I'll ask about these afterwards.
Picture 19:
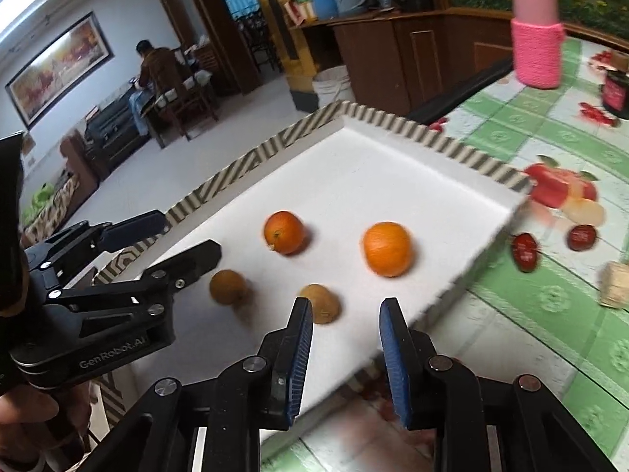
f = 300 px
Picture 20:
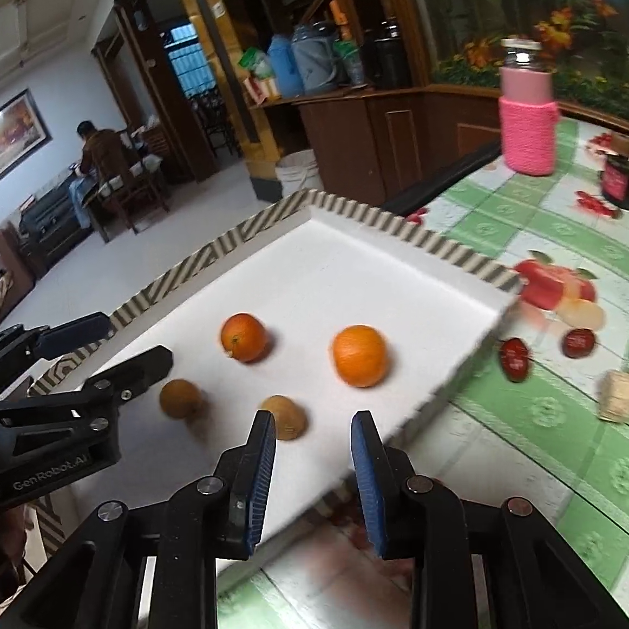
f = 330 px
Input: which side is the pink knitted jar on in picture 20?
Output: Right.
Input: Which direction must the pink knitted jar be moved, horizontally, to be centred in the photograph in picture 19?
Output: Left.
